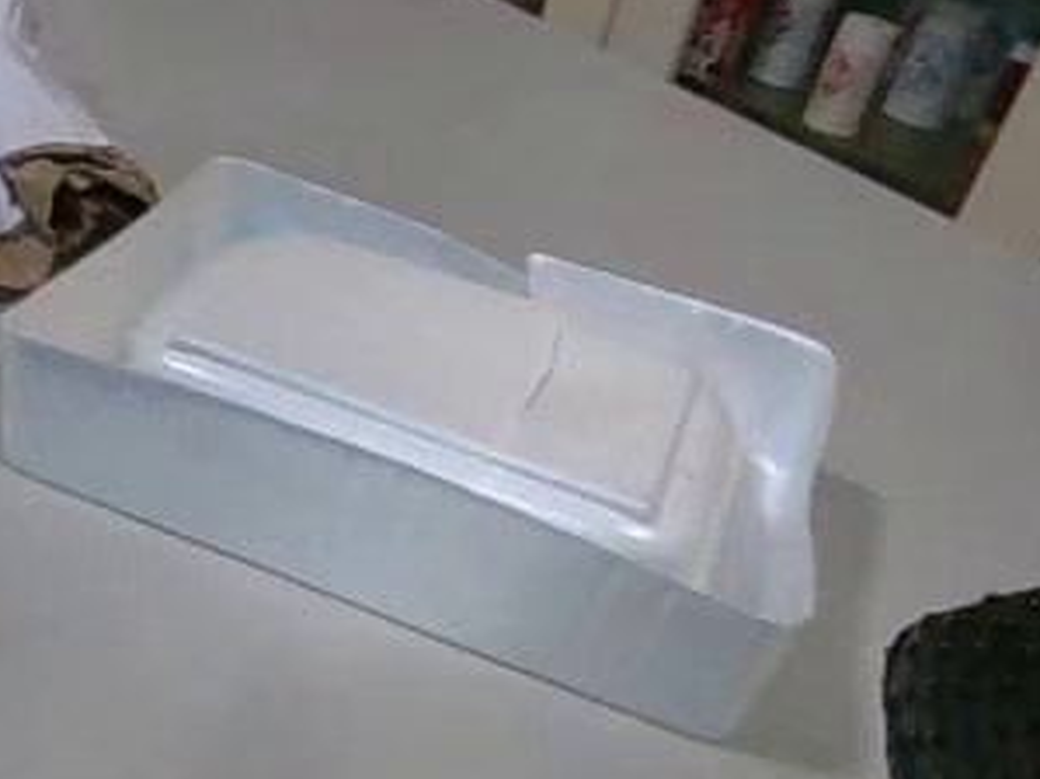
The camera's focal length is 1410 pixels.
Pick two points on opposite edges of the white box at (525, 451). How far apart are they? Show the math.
True size ≈ 15.1 cm
Edges: (65, 276), (813, 561)
Size in the image = √((813 − 65)² + (561 − 276)²) = 800 px
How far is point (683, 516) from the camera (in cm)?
25.3
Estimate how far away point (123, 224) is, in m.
0.34
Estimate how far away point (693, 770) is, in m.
0.24
